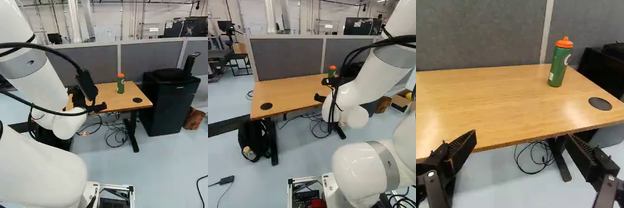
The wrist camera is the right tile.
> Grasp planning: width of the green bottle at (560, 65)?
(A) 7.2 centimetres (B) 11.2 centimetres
(A)
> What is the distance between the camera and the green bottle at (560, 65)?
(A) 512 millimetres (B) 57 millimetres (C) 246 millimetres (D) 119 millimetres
(A)
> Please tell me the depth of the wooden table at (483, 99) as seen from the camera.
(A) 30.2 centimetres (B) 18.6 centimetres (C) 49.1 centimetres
(C)
